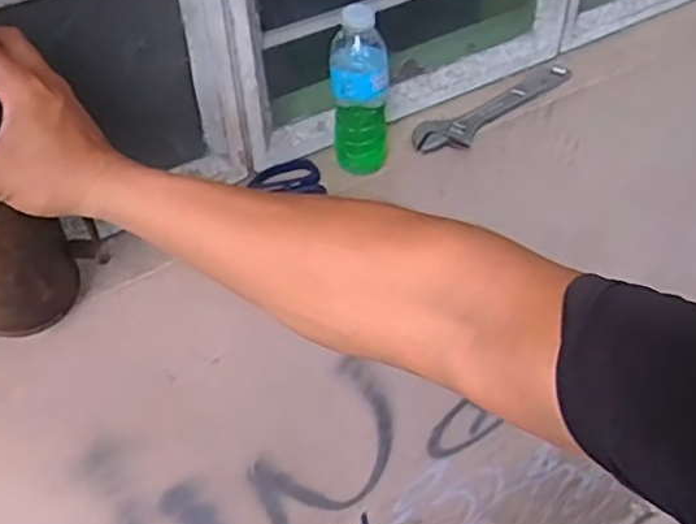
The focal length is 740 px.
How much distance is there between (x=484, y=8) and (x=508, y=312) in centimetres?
64.1

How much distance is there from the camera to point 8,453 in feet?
2.583

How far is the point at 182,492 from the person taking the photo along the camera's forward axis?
3.376 ft

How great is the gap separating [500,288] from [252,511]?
0.896 m

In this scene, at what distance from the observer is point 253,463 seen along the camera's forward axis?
3.583 feet

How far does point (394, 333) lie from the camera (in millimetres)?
435

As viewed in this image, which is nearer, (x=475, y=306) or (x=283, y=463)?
(x=475, y=306)

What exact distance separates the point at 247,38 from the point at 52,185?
30.4 centimetres

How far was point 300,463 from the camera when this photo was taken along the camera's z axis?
1.162m

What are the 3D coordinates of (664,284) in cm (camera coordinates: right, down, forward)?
(78.8, 5.5, 184.0)

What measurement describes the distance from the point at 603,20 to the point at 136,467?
85.1cm

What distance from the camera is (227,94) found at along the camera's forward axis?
0.740m

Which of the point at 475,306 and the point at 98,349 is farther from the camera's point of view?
the point at 98,349

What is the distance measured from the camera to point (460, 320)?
41.9cm

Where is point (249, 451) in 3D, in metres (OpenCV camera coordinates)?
(-0.142, 0.274, 1.072)

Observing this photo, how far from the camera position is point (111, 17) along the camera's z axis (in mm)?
650

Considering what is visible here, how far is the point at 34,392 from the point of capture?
745mm

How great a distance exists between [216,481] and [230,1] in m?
0.680

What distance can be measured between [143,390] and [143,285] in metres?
0.172

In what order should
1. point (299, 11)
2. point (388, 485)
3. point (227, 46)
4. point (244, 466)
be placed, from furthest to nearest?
point (388, 485) → point (244, 466) → point (299, 11) → point (227, 46)

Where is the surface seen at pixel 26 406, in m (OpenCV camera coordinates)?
(-0.327, 0.147, 0.755)

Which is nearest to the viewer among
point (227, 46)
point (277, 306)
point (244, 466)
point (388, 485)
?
point (277, 306)

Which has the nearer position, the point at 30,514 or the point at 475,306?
the point at 475,306
